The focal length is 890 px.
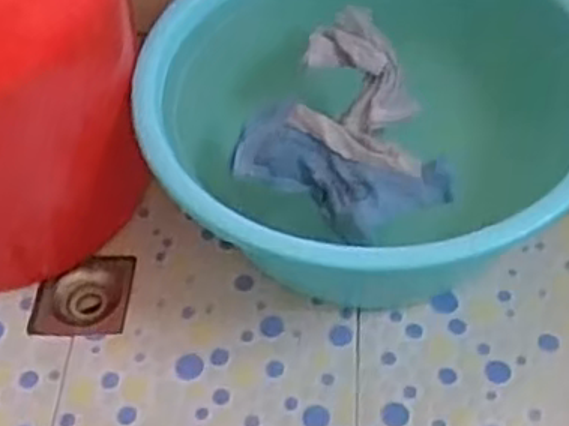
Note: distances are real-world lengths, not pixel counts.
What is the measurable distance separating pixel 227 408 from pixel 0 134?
1.100 ft

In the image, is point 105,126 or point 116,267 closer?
point 105,126

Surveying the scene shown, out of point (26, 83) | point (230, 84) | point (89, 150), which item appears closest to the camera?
point (26, 83)

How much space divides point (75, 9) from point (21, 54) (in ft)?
0.206

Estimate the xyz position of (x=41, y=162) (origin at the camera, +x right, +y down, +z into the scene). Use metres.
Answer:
(-0.224, -0.046, 0.827)

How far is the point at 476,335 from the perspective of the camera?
0.904 m

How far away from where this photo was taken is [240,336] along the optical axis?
0.921 metres

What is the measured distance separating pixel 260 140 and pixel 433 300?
0.255m

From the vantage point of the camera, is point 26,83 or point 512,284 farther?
point 512,284

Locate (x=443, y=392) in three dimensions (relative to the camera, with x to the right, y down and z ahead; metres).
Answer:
(0.156, 0.176, 0.866)

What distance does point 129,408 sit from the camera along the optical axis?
881 millimetres

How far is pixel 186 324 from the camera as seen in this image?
3.077ft

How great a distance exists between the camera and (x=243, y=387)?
0.884 metres

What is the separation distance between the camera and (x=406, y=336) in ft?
2.979

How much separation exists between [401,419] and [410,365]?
0.192 feet

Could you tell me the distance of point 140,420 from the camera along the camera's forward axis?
34.36 inches

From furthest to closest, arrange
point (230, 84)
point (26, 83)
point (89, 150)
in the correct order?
point (230, 84)
point (89, 150)
point (26, 83)

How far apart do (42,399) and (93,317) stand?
0.343ft

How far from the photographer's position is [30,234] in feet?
2.956

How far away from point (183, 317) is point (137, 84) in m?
0.247

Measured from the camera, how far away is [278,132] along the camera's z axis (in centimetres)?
85.3

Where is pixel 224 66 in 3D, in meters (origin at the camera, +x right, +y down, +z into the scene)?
(-0.063, -0.155, 0.947)

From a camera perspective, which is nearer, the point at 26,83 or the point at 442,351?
the point at 26,83
